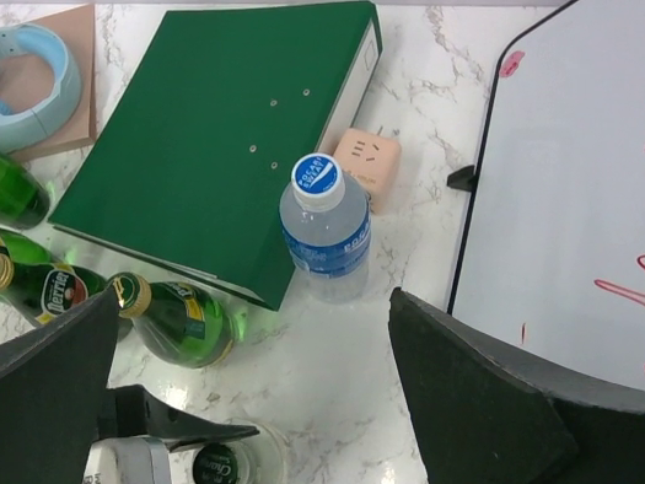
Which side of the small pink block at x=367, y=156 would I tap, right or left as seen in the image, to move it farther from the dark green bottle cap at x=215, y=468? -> left
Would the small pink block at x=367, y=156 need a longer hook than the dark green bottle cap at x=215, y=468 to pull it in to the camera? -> yes
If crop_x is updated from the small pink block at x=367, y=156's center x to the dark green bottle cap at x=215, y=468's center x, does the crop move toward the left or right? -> left
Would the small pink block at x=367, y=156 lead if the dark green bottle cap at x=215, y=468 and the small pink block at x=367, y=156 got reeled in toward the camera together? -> no
